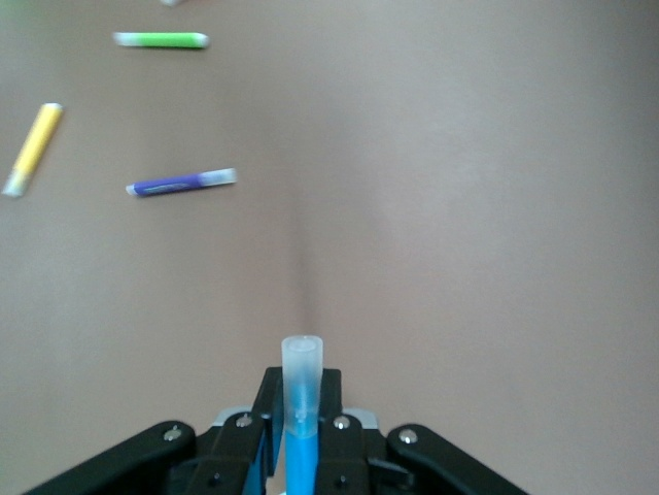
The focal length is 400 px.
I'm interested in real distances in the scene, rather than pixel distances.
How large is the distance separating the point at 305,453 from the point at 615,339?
28.0cm

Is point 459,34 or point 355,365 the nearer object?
point 355,365

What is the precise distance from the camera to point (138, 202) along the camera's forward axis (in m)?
0.464

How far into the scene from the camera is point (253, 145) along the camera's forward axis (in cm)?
43.6

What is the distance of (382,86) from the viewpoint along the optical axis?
16.04 inches

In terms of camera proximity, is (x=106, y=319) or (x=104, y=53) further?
(x=104, y=53)

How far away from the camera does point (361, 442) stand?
0.110m

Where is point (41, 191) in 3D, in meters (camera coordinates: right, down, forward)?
(-0.377, -0.075, 0.512)

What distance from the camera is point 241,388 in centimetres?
38.4

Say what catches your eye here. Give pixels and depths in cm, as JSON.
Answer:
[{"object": "blue marker", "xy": [302, 413], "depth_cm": 14.9}]

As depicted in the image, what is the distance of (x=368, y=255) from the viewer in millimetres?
376

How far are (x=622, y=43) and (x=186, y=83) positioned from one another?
0.453m

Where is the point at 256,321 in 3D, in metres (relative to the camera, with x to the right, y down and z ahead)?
(-0.074, 0.071, 0.393)

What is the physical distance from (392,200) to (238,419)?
292mm

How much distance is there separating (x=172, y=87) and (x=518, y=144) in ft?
1.312

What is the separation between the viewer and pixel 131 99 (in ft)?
1.642

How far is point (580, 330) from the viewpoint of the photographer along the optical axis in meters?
0.316

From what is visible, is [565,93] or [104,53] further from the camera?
[104,53]
